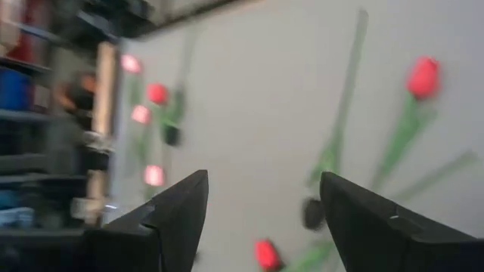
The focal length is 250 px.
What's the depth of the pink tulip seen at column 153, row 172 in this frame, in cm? 59.4 cm
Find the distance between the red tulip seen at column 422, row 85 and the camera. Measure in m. 0.300 m
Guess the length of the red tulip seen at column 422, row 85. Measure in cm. 5.1 cm
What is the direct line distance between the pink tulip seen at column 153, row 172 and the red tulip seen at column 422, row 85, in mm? 549 mm
